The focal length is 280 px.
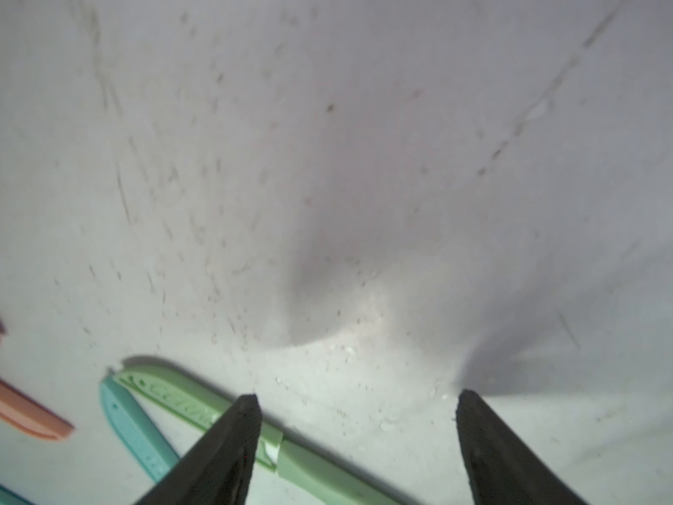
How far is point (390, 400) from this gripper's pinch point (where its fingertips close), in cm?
2.0

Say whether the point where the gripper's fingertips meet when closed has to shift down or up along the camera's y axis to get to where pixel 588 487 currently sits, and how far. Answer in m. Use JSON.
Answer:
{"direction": "down", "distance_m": 0.031}

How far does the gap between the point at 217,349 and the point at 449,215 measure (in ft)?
0.347

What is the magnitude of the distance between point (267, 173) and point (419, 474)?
128 millimetres

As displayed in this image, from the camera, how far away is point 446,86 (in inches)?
2.70

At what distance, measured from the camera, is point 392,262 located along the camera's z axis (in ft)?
0.292

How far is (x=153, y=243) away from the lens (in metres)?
0.113

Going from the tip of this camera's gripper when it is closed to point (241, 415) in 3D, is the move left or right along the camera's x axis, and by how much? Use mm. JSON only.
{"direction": "left", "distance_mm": 34}

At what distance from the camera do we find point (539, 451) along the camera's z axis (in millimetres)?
99

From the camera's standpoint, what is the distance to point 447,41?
0.214 feet

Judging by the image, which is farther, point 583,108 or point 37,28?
point 37,28

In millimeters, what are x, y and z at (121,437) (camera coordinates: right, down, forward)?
(-113, 91, 159)

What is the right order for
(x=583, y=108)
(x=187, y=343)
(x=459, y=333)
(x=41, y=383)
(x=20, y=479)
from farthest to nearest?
(x=20, y=479) > (x=41, y=383) > (x=187, y=343) > (x=459, y=333) > (x=583, y=108)

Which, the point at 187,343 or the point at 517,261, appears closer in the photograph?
the point at 517,261

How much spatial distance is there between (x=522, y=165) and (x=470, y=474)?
8.6 centimetres

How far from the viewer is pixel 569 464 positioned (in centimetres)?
9.8

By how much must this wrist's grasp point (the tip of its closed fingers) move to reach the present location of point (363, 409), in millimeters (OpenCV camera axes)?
(4, 10, 19)

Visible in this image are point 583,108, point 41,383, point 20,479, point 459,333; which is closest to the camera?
point 583,108

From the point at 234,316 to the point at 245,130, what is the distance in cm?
6.5

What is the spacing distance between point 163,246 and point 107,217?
2.5 cm

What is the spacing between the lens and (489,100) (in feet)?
0.220

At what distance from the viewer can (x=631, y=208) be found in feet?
0.218

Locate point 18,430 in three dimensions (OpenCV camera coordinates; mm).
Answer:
(-209, 109, 202)

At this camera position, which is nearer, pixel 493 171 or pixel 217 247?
pixel 493 171

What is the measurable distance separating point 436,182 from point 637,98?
0.151 ft

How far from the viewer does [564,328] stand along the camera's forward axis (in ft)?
0.267

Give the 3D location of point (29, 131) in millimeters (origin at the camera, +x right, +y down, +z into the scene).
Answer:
(-112, -41, 110)
